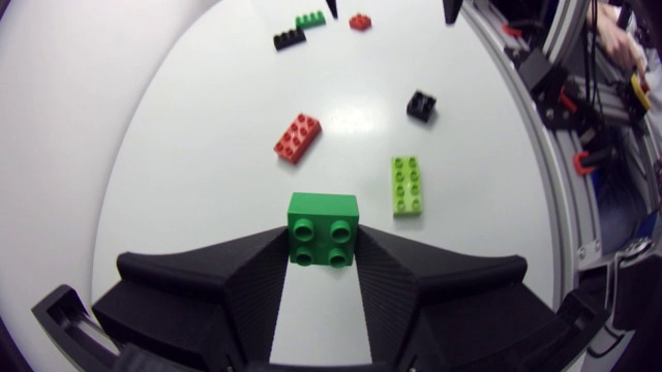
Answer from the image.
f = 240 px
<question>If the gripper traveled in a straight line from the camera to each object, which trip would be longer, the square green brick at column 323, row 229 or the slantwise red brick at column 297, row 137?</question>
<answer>the slantwise red brick</answer>
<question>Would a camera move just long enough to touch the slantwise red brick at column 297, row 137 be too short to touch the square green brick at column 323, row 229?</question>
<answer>no</answer>
